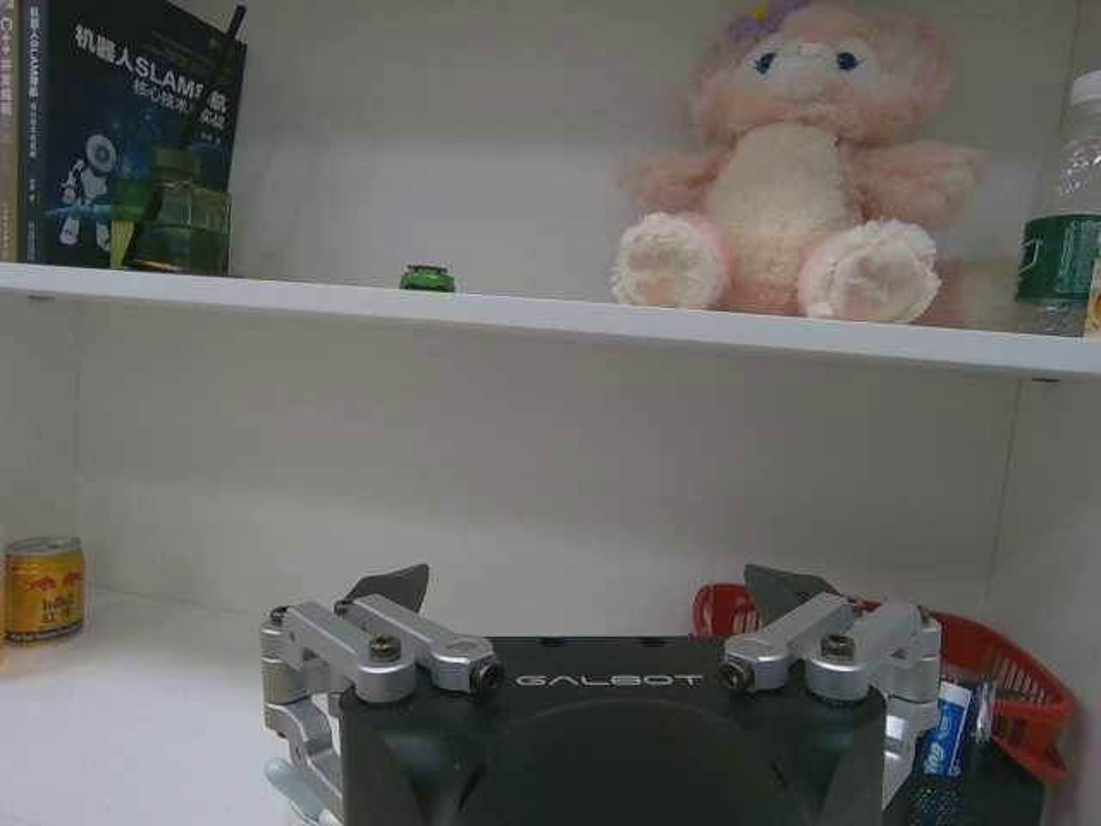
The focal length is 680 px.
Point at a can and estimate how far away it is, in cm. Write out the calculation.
Location: (43, 567)
Opposite edges: (44, 537), (44, 641)
Apparent size = 641 - 537 = 104 px
Real size ~ 9.6 cm
Depth = focal length * real size / apparent size = 680 * 9.6 / 104 = 62.8 cm
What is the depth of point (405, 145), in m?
0.66
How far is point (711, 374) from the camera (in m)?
0.62
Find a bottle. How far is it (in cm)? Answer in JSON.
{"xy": [1064, 228], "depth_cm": 43.1}
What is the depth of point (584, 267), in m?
0.64
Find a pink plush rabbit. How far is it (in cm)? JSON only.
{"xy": [800, 210], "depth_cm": 46.4}
